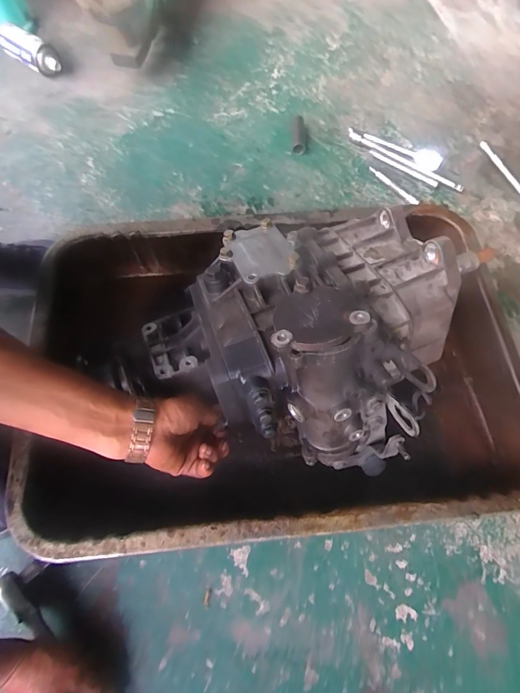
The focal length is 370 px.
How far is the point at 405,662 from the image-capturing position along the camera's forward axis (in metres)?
0.433

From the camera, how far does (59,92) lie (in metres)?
0.822

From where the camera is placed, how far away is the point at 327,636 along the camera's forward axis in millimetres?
448

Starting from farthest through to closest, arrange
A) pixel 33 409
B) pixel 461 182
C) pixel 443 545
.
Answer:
pixel 461 182 > pixel 443 545 > pixel 33 409

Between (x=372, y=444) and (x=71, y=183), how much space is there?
718mm

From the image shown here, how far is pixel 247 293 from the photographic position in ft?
1.477

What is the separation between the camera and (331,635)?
17.69 inches

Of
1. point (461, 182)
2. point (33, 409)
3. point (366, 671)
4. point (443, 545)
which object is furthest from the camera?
point (461, 182)

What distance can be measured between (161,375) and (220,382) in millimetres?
73

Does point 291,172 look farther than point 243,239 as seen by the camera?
Yes

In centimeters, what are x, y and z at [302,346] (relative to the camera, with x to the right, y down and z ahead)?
(3.6, 0.0, 31.1)

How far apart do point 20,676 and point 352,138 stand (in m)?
0.962

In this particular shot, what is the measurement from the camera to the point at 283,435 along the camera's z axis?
538mm

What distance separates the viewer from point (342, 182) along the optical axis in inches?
28.83

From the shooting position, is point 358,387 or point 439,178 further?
point 439,178

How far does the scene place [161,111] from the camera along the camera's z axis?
0.796 metres

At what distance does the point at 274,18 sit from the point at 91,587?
124.7cm

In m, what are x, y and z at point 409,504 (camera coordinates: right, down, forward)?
(0.167, 0.175, 0.412)

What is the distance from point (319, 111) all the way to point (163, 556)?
887mm

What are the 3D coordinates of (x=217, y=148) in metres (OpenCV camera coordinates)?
(-0.086, -0.402, 0.756)

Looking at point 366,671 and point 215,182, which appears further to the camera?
point 215,182

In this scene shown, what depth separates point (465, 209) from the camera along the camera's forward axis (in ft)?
2.257

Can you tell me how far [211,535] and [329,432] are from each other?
16.8 centimetres
